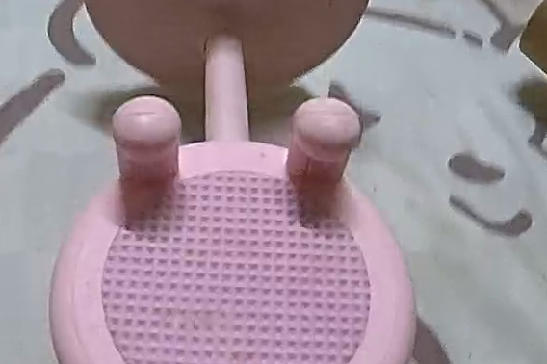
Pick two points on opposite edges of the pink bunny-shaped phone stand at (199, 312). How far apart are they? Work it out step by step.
Actual span ≈ 7.0 cm
Edge pixels: (51, 324), (411, 295)
Apparent span = √((411 - 51)² + (324 - 295)²) = 361 px
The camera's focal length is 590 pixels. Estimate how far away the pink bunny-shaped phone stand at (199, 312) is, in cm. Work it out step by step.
Distance = focal length · actual span / apparent span = 590 · 7.0 / 361 = 11.4 cm
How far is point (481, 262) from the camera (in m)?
0.19
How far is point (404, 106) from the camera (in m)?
0.23
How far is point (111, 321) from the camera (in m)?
0.10
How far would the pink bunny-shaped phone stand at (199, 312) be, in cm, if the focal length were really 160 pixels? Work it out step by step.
Distance = focal length · actual span / apparent span = 160 · 7.0 / 361 = 3.1 cm
